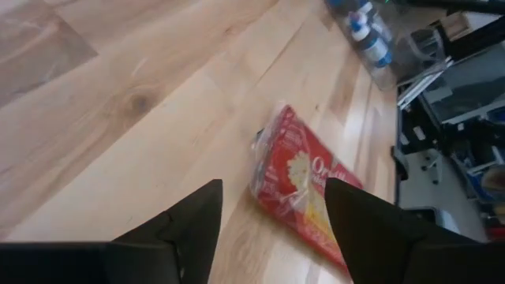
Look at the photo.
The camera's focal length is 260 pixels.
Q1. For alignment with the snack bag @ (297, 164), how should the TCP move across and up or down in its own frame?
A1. Right: 1.1 in, down: 1.5 in

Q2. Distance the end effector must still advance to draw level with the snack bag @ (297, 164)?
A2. ~4.3 in

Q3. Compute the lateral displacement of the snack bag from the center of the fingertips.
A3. Right: 1.1 in

